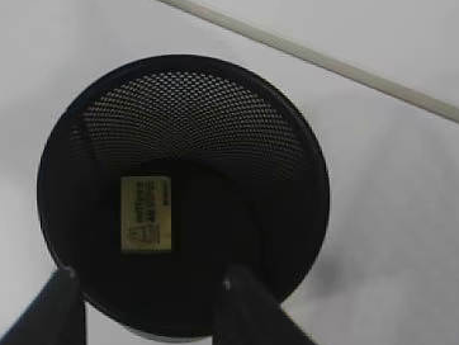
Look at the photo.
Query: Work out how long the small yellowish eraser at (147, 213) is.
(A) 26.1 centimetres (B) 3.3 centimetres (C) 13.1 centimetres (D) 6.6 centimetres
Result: B
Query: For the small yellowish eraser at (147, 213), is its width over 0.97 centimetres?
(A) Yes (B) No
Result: A
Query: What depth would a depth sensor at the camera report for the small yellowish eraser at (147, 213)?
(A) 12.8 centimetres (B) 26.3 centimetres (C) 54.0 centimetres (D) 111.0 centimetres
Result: B
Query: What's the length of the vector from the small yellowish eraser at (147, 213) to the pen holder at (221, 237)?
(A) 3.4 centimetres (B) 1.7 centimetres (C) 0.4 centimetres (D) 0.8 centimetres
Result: A
